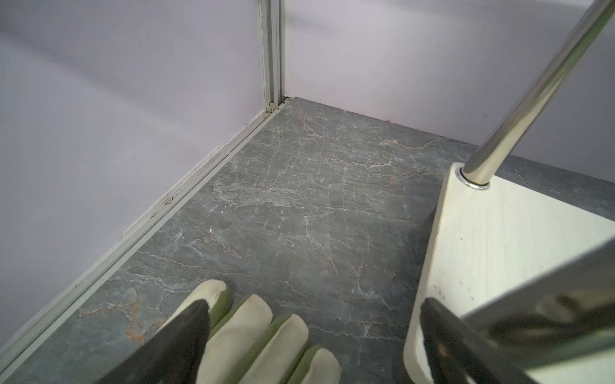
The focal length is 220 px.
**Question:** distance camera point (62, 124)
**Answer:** 0.18 m.

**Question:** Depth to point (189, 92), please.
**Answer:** It's roughly 0.29 m from the lens.

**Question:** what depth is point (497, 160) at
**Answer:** The depth is 0.19 m.

